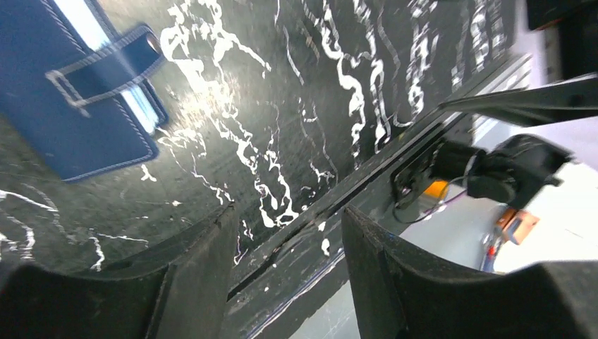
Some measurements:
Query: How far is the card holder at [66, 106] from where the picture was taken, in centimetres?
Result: 17.1 centimetres
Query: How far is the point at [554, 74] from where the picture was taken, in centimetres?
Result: 23.3 centimetres
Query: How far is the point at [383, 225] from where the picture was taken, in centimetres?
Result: 44.9 centimetres
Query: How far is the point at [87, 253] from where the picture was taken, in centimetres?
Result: 22.6 centimetres
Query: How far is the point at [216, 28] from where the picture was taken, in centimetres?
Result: 23.2 centimetres
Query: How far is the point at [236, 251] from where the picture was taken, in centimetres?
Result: 30.6 centimetres
